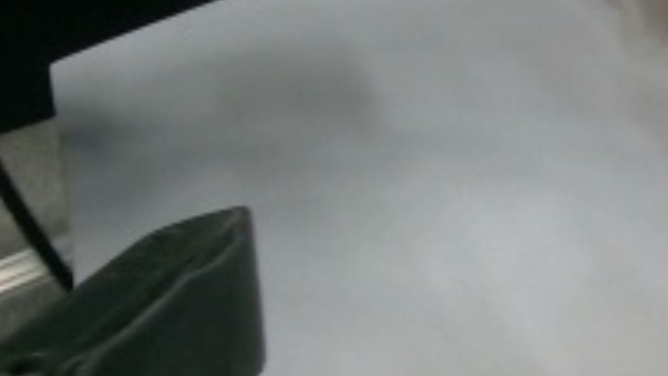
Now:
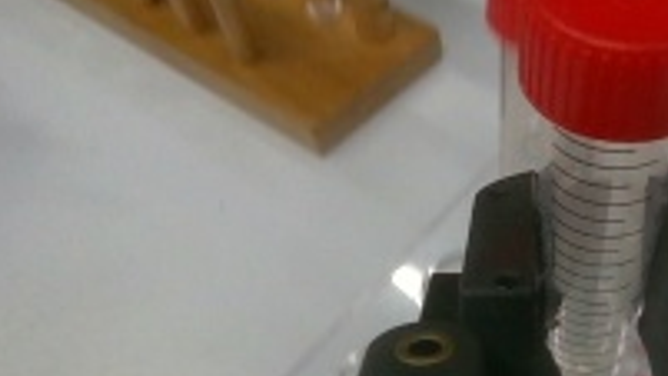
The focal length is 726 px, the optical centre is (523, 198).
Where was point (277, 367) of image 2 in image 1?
out of view
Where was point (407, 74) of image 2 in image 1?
out of view
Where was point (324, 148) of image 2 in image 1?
out of view
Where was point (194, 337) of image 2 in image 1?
out of view
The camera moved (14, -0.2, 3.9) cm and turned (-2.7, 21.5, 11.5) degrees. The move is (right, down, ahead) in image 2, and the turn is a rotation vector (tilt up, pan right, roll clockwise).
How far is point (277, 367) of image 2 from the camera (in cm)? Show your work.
Same point in image 1: out of view, so can't triangulate
Estimated depth ≈ 20.2 cm
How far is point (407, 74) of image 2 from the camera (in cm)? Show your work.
Same point in image 1: out of view, so can't triangulate
Estimated depth ≈ 27.2 cm
